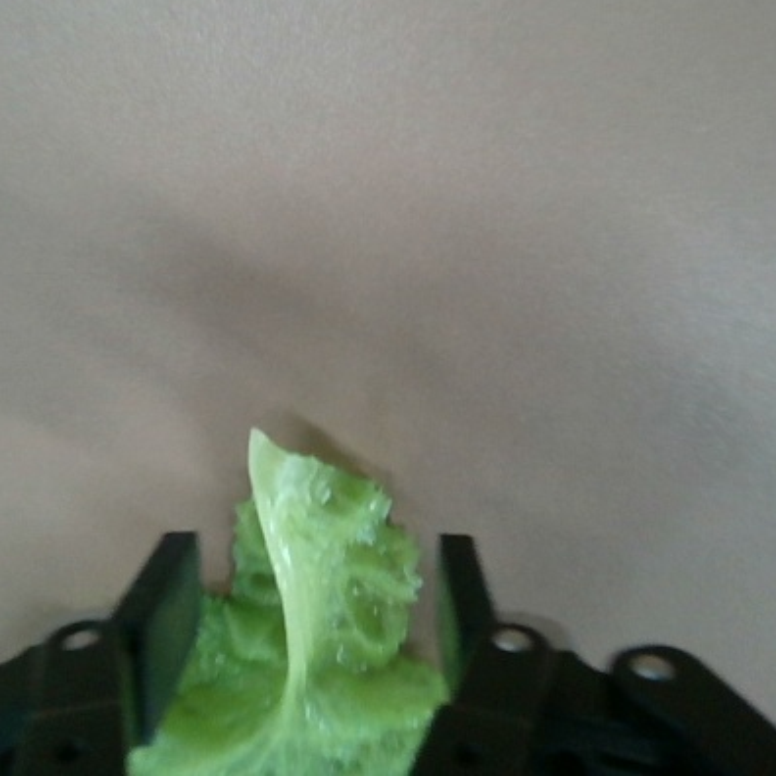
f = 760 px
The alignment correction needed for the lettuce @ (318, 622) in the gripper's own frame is 0.002 m to the left and 0.023 m down.
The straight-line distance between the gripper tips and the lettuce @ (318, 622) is 0.042 m.
